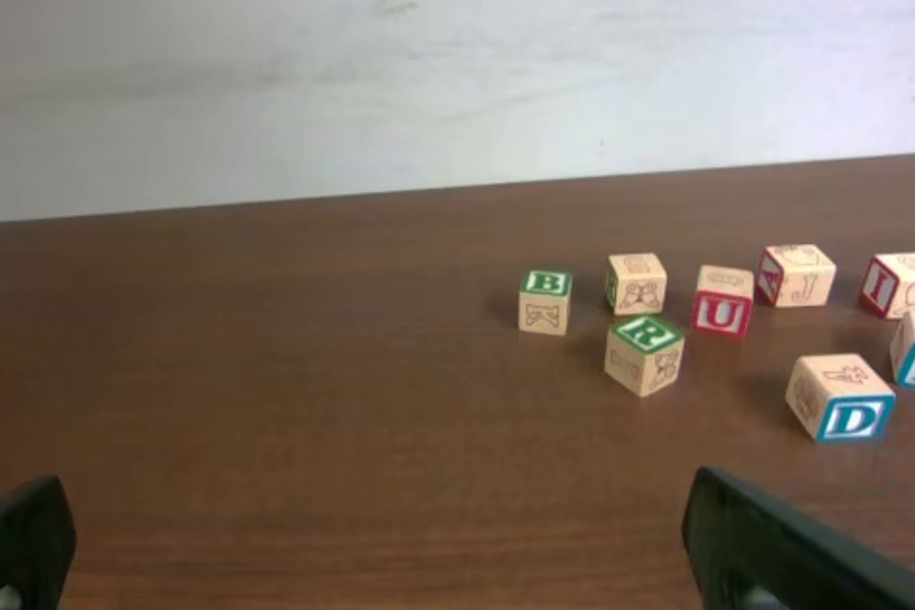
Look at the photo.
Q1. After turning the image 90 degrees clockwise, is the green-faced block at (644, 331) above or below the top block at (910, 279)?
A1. above

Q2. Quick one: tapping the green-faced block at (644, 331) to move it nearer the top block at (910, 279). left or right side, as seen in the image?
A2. left

